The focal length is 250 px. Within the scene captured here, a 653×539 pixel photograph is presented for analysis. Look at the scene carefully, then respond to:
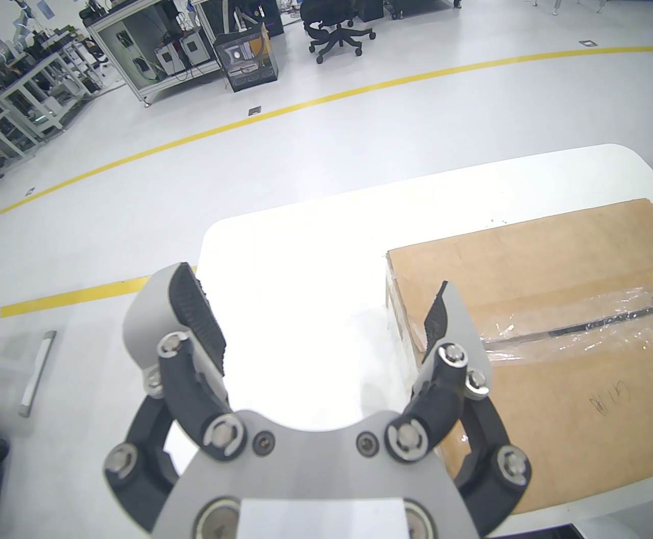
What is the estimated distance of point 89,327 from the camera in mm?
1317

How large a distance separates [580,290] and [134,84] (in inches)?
151.18

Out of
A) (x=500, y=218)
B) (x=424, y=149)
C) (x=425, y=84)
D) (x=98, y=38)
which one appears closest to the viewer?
(x=500, y=218)

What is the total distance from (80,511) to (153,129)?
9.596 ft

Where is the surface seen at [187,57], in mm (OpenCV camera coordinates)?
(-1372, -2251, 2402)

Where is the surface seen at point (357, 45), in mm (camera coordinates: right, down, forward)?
(363, -2060, 2110)

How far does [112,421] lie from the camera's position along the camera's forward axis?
1025 mm

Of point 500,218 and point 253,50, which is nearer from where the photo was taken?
point 500,218

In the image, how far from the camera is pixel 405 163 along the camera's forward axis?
1.425 meters

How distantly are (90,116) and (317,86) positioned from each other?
3.282m

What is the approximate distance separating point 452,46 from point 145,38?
119.60 inches

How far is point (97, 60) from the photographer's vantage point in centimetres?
400.9

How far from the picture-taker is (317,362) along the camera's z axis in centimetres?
40.0

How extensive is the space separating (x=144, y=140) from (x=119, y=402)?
237.4 centimetres

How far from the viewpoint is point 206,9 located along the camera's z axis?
81.44 inches

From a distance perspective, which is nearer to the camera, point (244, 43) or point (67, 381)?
point (67, 381)

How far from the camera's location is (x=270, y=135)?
1851 mm

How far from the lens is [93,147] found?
249.0 centimetres

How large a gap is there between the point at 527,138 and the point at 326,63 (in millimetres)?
1888

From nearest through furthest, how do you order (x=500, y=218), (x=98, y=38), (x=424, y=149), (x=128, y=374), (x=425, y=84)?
(x=500, y=218) < (x=128, y=374) < (x=424, y=149) < (x=425, y=84) < (x=98, y=38)

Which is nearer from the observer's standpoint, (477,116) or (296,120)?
(477,116)

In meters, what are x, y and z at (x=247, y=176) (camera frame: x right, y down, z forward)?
(-0.485, -0.655, 1.671)

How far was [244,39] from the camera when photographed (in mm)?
2036
